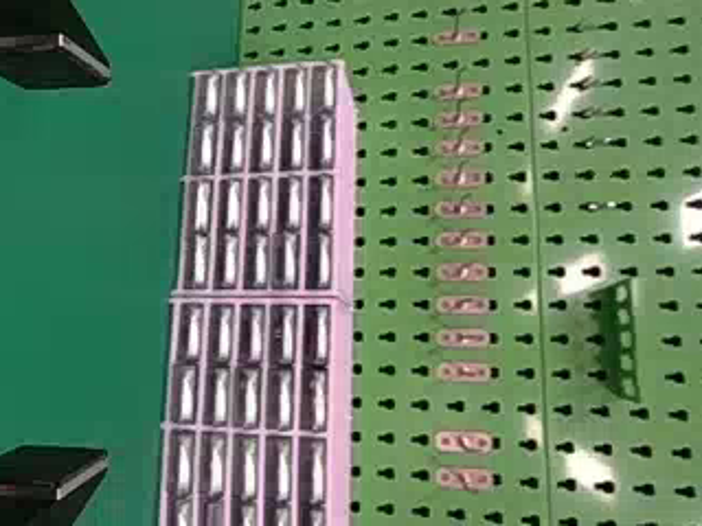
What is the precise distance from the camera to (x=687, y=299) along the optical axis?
671mm

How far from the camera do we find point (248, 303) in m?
0.603

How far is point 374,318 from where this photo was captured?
729mm

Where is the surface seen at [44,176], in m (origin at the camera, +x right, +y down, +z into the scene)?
(-0.274, -0.078, 0.416)

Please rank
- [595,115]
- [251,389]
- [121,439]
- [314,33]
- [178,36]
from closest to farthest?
[121,439]
[251,389]
[178,36]
[595,115]
[314,33]

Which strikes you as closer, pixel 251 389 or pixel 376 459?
pixel 251 389

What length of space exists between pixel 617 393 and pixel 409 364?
11.26 inches

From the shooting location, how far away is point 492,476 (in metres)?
0.669

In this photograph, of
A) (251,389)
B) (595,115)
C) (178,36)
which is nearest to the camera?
(251,389)

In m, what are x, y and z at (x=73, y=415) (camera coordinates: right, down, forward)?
(-0.266, 0.146, 0.444)

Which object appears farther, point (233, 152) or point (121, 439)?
point (233, 152)

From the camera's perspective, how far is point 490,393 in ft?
2.251

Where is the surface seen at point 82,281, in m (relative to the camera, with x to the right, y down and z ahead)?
(-0.264, 0.018, 0.458)

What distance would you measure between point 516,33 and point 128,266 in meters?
0.685

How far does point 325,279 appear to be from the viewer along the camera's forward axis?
595 mm

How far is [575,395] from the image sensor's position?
0.671 metres

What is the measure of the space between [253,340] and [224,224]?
16.2 centimetres

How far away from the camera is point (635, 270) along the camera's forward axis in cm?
69.3

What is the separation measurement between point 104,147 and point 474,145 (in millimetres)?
526

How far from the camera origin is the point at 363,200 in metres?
0.759

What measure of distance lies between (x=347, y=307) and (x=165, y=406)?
0.273m

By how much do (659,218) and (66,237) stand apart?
0.768 m

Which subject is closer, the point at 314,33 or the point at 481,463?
the point at 481,463
